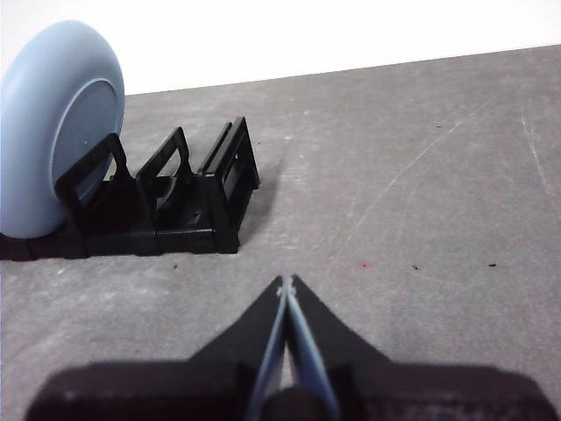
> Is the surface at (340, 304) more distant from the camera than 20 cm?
yes
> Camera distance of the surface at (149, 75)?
78 cm
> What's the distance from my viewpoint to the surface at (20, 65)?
27 cm
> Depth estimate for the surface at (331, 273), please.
30 cm
